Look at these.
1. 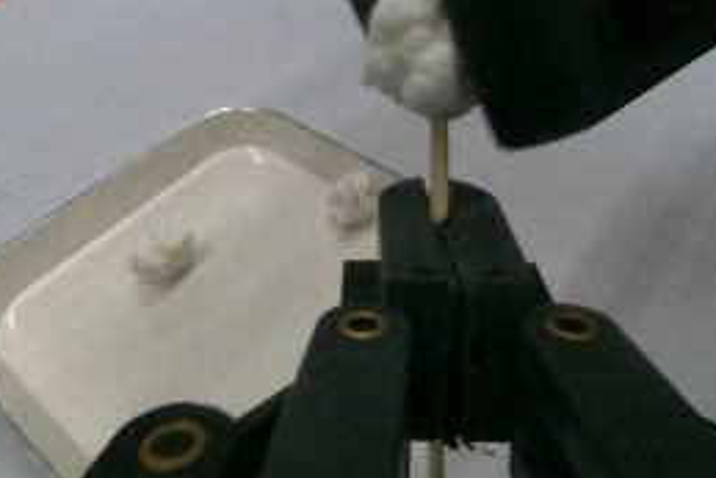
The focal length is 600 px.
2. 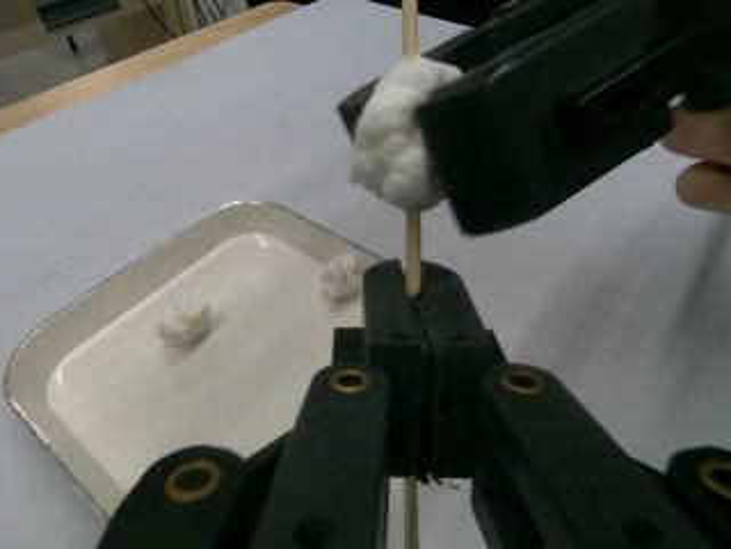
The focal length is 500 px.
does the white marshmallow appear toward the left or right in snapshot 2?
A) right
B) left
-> B) left
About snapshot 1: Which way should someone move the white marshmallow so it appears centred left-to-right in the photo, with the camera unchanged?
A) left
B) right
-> B) right
